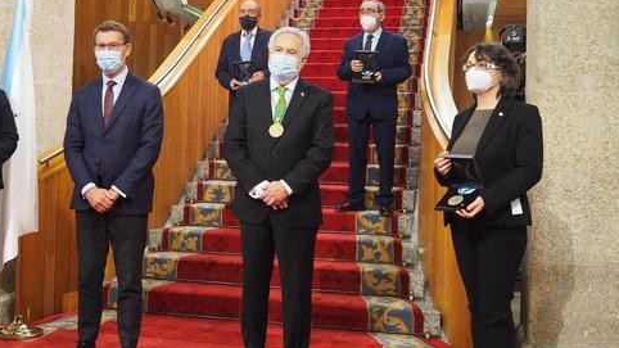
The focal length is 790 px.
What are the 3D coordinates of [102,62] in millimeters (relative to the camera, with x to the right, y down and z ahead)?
(-880, -474, 3286)

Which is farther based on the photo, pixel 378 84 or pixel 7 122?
pixel 378 84

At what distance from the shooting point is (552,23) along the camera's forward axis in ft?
11.7

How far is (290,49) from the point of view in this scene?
313 centimetres

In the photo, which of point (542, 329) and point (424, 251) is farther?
point (424, 251)

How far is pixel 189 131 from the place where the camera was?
5.56 meters

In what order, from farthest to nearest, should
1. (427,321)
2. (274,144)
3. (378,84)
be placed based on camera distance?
(378,84)
(427,321)
(274,144)

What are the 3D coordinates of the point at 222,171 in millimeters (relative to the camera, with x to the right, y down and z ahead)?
(-621, -18, 5626)

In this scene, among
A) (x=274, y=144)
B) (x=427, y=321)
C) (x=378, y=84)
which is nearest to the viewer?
(x=274, y=144)

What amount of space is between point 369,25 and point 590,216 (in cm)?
198

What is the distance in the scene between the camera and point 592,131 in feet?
11.6

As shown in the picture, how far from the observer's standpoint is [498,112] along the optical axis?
2913 mm

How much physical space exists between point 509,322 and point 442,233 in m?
1.07

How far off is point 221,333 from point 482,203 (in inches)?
67.7

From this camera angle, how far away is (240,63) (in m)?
5.01

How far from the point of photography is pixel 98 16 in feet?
28.4

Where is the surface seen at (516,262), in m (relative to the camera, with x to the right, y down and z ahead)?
(0.75, 0.32, 2.94)

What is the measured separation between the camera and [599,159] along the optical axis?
139 inches

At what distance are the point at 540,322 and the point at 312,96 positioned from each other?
1442mm

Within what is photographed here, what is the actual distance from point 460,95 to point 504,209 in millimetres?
7786

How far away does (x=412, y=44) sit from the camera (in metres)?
7.58

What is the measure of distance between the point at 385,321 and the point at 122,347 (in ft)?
4.81

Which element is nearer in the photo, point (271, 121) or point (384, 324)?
point (271, 121)
